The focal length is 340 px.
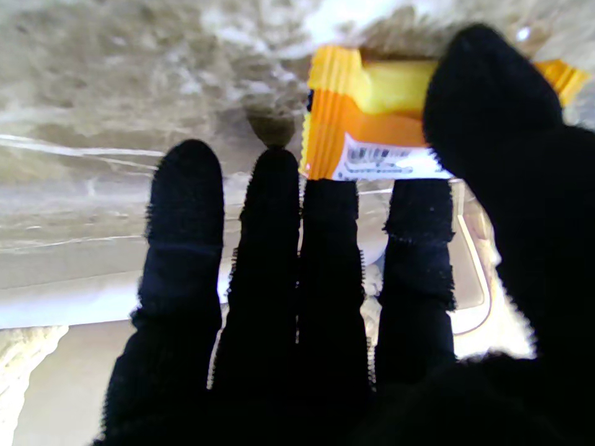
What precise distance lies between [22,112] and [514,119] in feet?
0.38

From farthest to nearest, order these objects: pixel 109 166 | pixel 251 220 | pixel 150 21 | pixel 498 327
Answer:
pixel 498 327, pixel 109 166, pixel 251 220, pixel 150 21

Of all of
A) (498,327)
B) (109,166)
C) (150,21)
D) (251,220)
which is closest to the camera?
(150,21)

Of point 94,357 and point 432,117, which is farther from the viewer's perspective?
point 94,357

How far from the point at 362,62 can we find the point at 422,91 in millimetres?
15

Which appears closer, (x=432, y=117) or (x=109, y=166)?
(x=432, y=117)

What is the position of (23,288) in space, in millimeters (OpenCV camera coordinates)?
(-308, 74, 388)

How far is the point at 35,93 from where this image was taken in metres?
0.08

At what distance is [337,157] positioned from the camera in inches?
3.44

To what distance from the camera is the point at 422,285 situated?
4.17 inches

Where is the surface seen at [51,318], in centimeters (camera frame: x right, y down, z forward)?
(-27.6, 10.7, 38.7)

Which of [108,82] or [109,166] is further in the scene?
[109,166]

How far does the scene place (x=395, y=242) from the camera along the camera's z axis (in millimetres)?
112

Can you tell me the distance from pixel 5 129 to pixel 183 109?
5.2 centimetres

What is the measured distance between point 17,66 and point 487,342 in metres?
0.43

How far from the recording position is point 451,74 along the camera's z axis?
6.7cm

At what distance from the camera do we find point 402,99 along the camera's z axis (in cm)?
7.8

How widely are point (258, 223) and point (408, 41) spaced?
59 millimetres

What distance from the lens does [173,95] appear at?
86 millimetres

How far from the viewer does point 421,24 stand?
0.217 ft

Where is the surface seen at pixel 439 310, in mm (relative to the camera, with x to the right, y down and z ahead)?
(45, 27, 105)

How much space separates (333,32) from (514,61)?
0.117ft

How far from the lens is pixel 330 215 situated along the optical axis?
10.8 cm
